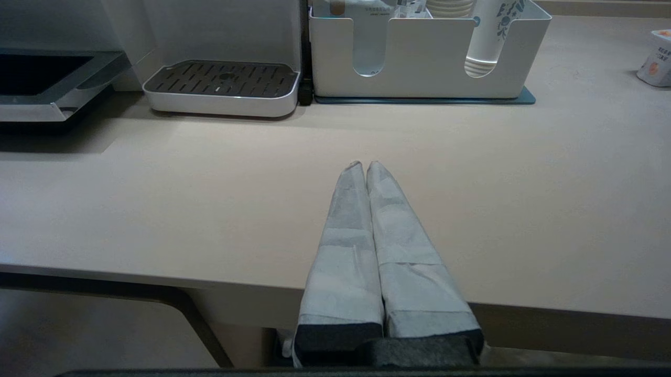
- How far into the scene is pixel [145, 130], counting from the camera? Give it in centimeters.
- Estimated at 40.6 centimeters.
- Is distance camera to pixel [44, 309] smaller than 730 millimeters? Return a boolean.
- True
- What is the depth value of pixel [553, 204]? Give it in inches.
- 12.8 inches from the camera.
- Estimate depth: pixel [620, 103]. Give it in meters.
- 0.461 meters.
